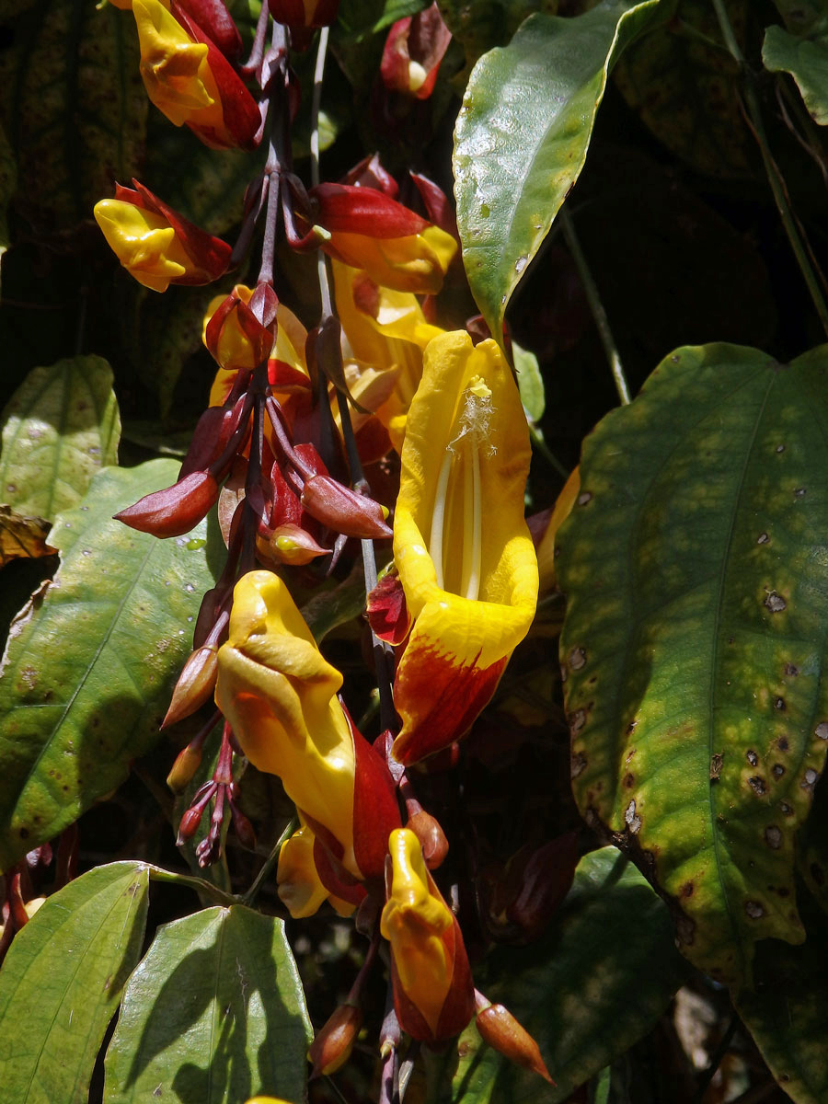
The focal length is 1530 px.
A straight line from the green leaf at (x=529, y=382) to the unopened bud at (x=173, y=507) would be 3.5 inches long.
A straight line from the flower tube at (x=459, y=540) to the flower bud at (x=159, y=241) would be 2.3 inches long.
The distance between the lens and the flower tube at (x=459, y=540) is 8.5 inches.
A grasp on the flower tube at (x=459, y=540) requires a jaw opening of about 0.7 inches.
